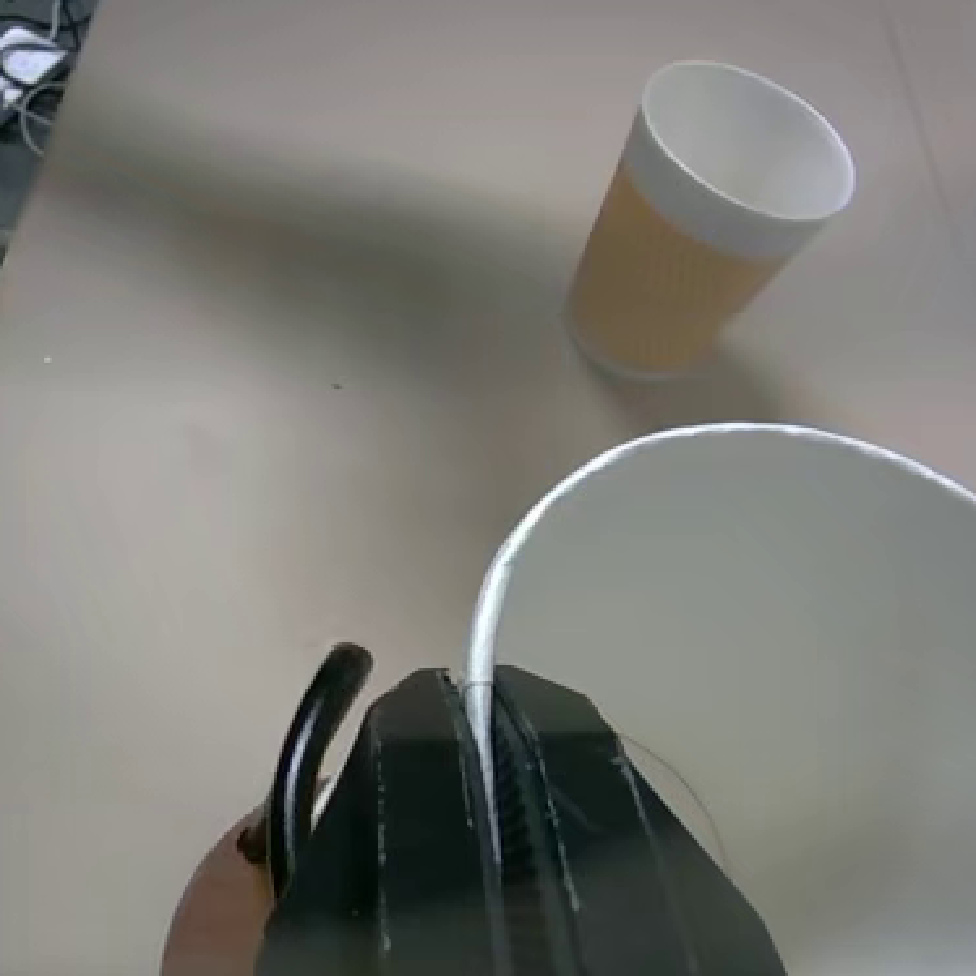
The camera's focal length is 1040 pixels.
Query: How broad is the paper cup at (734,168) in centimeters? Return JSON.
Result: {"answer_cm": 6.1}
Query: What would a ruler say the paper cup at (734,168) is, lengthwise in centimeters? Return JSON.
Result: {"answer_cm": 10.0}
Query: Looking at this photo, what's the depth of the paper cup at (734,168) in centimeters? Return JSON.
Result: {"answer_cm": 35.0}
